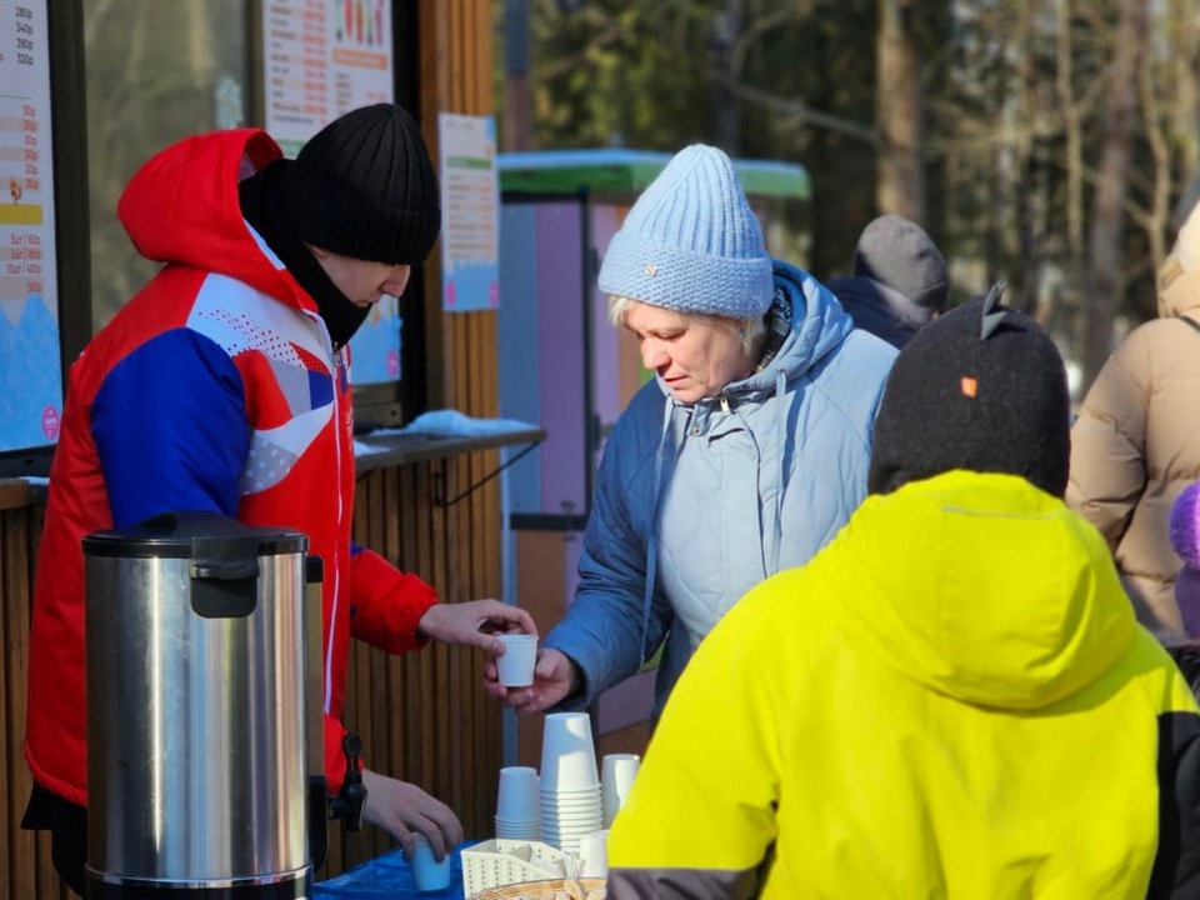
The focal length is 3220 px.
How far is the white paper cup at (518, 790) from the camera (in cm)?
514.6
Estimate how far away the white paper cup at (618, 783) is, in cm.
524.2
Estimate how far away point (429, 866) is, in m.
4.964
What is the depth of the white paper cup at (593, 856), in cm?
480.8
